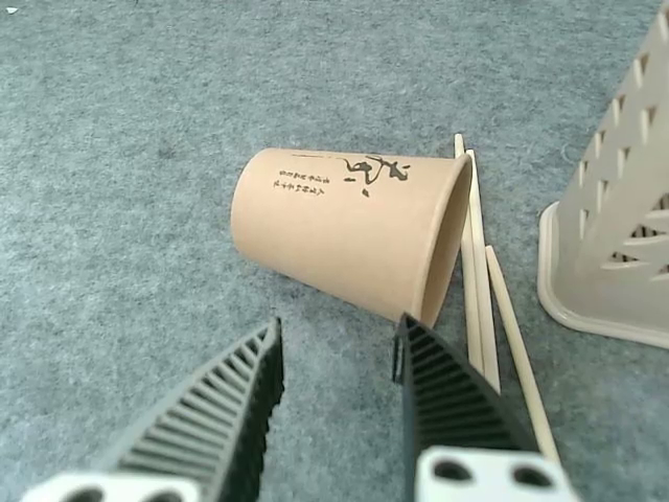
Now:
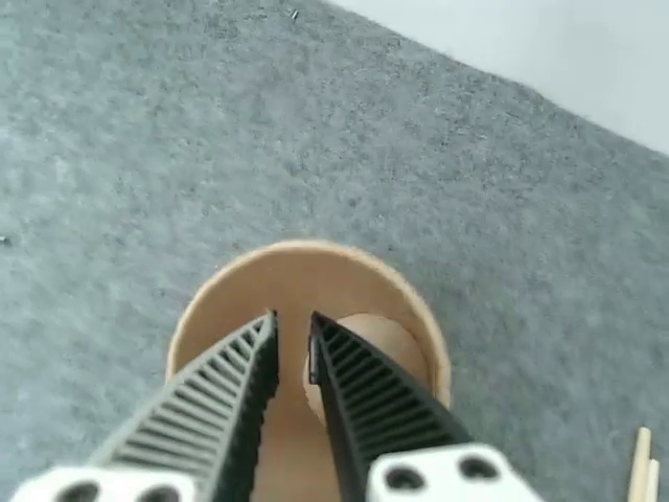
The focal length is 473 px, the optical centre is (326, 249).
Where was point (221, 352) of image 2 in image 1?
on the gripper
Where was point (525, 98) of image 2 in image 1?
out of view
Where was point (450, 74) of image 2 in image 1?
out of view
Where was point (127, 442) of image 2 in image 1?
on the gripper
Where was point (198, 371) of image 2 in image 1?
on the gripper
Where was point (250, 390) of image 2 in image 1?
on the gripper
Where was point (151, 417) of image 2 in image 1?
on the gripper
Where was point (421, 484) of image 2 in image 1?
on the gripper
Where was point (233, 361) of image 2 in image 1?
on the gripper
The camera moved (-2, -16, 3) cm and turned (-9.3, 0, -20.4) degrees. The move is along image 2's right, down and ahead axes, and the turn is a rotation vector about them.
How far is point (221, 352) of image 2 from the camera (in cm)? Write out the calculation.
Same point in image 1: it moves with the camera, so can't triangulate
Depth by eye ≈ 11.1 cm
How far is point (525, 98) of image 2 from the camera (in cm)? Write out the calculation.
Same point in image 1: out of view, so can't triangulate
Depth by eye ≈ 28.5 cm
